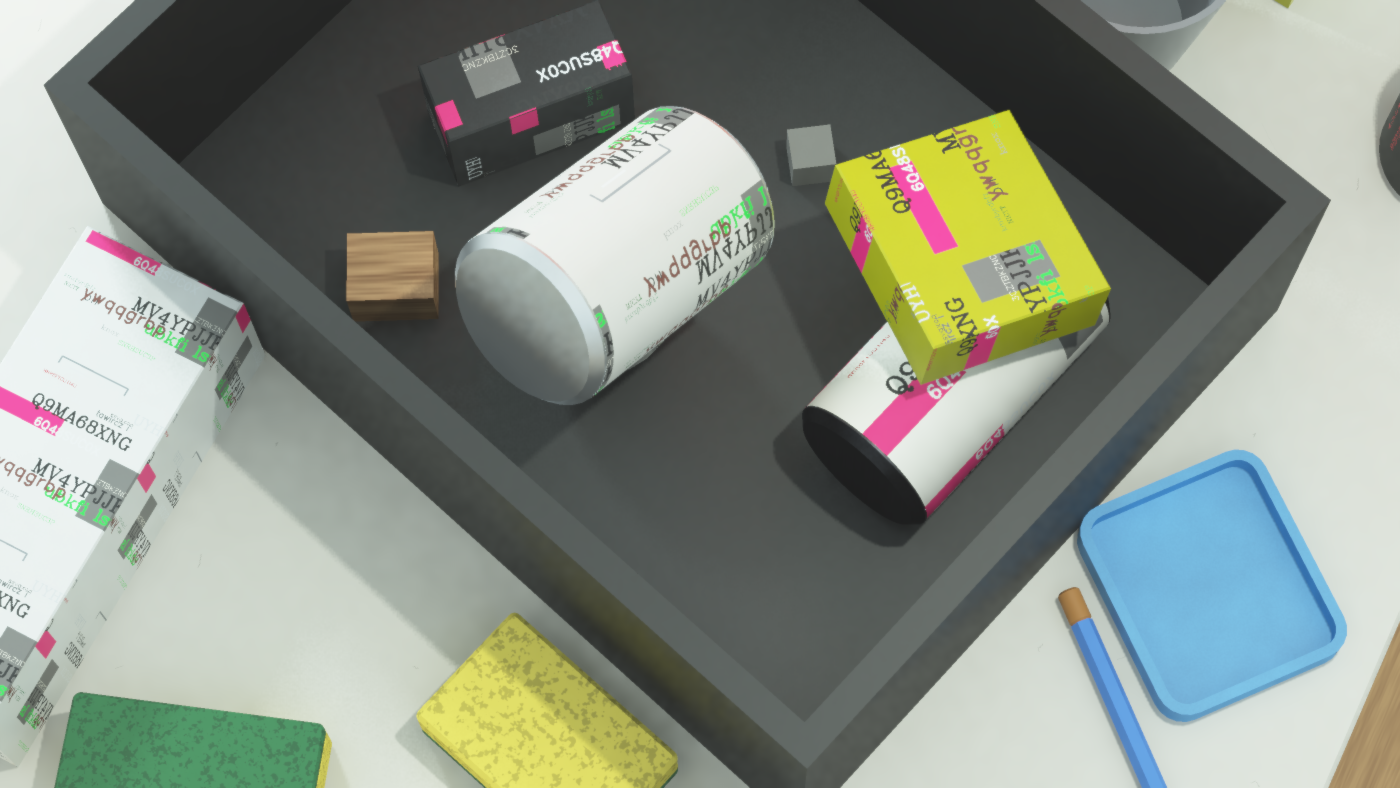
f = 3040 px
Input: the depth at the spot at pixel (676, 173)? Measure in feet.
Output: approximately 3.8 feet
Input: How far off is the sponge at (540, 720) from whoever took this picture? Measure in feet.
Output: approximately 3.9 feet
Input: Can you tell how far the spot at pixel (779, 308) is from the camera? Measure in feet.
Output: approximately 4.2 feet
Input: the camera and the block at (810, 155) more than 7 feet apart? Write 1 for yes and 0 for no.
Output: 0
